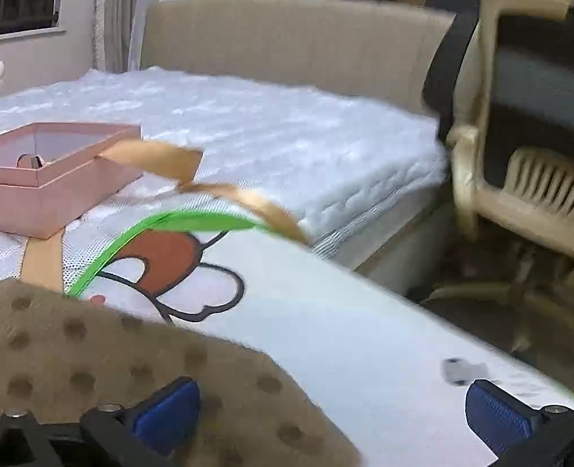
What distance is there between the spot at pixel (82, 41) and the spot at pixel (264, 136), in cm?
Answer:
Approximately 217.1 centimeters
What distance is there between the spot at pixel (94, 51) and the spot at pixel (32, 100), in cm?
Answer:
Approximately 151.3 centimeters
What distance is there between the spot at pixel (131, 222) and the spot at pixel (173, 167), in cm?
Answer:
Approximately 8.7 centimeters
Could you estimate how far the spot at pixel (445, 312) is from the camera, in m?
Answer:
Approximately 1.105 meters
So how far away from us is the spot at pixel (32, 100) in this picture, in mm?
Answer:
Approximately 1065 millimeters
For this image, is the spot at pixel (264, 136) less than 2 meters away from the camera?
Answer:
Yes
